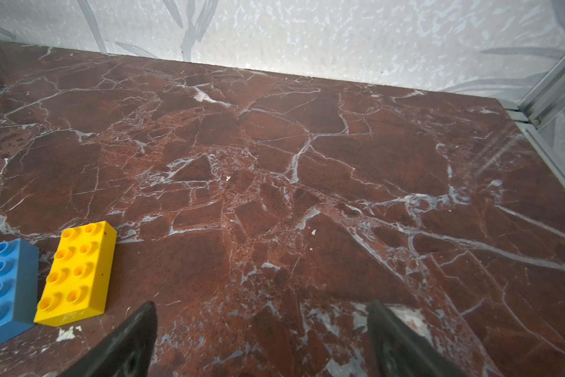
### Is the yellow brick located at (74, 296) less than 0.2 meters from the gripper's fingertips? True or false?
true

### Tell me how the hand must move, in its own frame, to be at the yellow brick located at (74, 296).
0.128 meters to the left; 0.036 meters down; 0.034 meters forward

